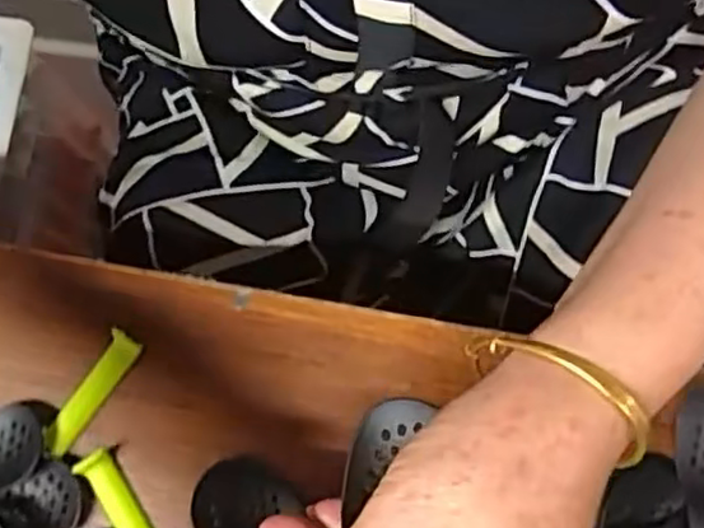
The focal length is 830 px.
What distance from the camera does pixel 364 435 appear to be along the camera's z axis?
30.9 cm

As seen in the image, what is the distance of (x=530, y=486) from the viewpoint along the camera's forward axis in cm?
24.1

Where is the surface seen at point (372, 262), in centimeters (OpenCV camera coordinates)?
(1.4, -0.1, 56.7)

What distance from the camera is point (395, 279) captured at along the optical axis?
21.81 inches

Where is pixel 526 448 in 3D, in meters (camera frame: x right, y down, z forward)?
(0.051, 0.054, 0.245)

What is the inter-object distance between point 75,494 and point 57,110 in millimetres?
507

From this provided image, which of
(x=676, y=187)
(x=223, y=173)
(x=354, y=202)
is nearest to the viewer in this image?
(x=676, y=187)

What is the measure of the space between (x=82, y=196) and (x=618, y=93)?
0.567 m

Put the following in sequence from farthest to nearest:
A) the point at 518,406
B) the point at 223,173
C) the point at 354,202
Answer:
the point at 354,202
the point at 223,173
the point at 518,406

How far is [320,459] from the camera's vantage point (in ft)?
1.344

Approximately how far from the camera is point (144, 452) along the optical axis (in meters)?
0.415

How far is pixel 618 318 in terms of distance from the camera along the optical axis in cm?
26.1

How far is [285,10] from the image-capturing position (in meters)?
0.289

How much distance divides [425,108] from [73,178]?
515 mm

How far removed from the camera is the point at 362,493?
30.3 centimetres

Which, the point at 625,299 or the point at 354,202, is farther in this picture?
the point at 354,202

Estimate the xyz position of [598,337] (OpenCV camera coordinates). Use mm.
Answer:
(78, 23, 260)

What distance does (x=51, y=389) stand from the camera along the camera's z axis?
425mm

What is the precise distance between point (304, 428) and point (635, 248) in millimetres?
198

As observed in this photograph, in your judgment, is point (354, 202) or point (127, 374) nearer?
point (127, 374)

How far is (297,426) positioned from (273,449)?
0.016 meters

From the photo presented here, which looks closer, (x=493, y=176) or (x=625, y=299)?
(x=625, y=299)

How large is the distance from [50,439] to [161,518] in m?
0.067
